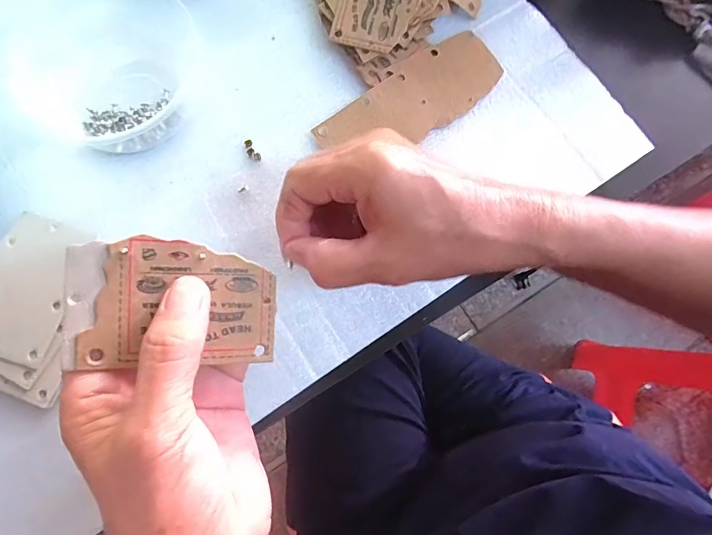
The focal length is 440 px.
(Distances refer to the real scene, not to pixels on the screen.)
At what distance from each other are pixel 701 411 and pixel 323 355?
111.3 cm

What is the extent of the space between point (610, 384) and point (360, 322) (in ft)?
2.603

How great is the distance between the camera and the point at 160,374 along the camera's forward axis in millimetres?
163

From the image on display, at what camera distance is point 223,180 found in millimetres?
292

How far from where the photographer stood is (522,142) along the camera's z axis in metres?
0.307

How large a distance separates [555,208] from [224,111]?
0.219 meters

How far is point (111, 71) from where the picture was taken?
0.302 metres

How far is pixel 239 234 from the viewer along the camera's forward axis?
0.284 meters

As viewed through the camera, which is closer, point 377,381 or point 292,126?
point 292,126

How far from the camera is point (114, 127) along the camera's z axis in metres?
0.294

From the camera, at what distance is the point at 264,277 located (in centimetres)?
20.4

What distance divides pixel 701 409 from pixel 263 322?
1.177 metres

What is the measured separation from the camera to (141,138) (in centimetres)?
29.1

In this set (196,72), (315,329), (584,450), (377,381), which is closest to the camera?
(315,329)

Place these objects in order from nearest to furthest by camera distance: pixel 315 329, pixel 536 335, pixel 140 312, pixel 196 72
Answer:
1. pixel 140 312
2. pixel 315 329
3. pixel 196 72
4. pixel 536 335

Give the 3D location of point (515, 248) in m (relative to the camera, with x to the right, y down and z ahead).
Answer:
(0.074, -0.009, 0.207)

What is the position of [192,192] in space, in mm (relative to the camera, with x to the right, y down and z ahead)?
(-107, -49, 290)

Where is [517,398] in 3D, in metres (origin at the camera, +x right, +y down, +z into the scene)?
(0.159, 0.129, 0.436)

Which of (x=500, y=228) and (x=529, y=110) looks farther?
(x=529, y=110)

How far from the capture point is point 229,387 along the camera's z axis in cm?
22.4

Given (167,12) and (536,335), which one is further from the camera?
(536,335)

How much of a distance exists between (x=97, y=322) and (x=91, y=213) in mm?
130

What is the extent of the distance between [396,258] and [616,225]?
0.341 ft
